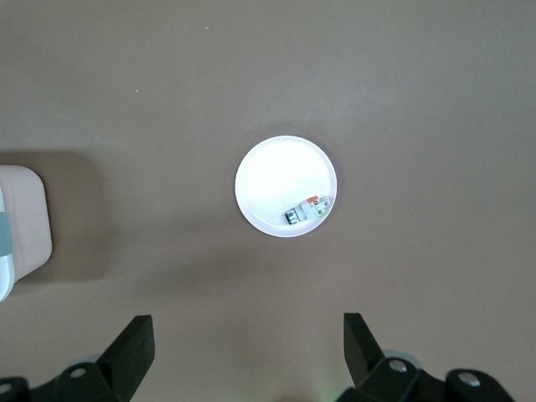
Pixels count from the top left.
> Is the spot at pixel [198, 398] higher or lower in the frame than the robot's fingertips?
Lower
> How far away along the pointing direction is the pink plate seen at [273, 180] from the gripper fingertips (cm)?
44.4 cm
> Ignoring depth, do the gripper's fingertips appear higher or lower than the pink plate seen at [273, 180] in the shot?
Lower
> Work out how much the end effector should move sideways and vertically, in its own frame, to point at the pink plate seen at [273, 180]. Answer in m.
Right 0.021 m, up 0.049 m
